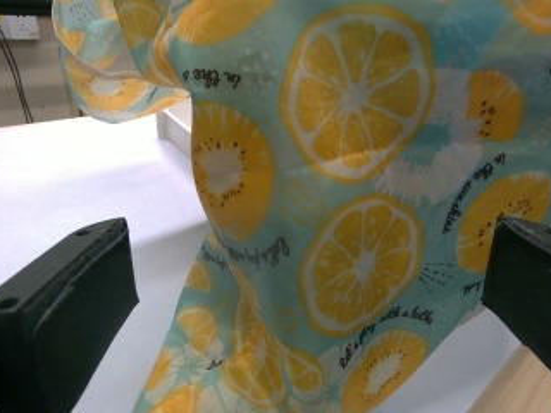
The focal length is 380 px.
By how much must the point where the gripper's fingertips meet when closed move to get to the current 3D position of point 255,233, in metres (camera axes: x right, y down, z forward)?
(-0.015, 0.001, 0.000)

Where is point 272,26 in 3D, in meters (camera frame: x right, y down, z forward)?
(-0.001, -0.042, 0.087)

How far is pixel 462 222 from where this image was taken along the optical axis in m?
0.13

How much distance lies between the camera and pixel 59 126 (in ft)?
1.47

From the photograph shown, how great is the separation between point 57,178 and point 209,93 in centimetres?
31.5

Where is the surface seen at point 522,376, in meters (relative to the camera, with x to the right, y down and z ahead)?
(0.143, 0.098, 0.215)

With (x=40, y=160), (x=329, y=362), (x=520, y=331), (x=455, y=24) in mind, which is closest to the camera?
(x=520, y=331)

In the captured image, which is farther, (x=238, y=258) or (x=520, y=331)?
(x=238, y=258)

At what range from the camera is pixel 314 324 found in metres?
0.12

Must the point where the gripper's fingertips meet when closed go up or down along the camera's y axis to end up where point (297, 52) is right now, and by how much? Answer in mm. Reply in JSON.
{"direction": "up", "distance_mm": 43}

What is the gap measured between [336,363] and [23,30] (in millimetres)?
1497

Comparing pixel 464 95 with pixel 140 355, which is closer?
pixel 464 95

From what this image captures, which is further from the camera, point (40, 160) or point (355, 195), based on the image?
point (40, 160)

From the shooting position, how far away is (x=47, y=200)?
1.033 ft

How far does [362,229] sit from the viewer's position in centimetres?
11.8

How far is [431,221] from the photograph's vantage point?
0.423 ft

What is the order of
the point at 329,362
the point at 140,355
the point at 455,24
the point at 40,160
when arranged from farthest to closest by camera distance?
1. the point at 40,160
2. the point at 140,355
3. the point at 329,362
4. the point at 455,24

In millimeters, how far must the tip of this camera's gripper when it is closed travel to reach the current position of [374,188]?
25

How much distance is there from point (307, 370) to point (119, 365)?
0.12 metres

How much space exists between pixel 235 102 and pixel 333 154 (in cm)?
3.5

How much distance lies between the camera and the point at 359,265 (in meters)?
0.12

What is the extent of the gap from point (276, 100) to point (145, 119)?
0.45 metres

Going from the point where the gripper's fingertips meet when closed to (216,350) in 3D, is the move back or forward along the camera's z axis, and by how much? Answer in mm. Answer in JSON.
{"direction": "forward", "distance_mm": 85}

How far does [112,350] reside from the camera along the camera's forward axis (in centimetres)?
20.3

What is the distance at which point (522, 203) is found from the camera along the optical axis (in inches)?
5.16

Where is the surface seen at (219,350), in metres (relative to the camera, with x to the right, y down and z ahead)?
(-0.030, 0.077, 0.198)

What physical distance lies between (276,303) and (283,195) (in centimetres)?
3.7
